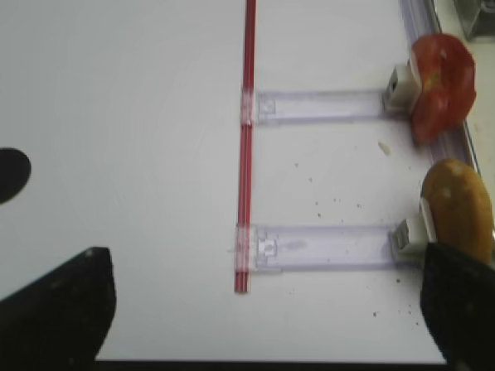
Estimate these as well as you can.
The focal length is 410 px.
The side offset from the fingertips to the tomato slice works out to 14.5 centimetres right.
To bring the jaws onto the tomato slice vertically in the wrist view, the gripper should travel 3.8 centimetres up.
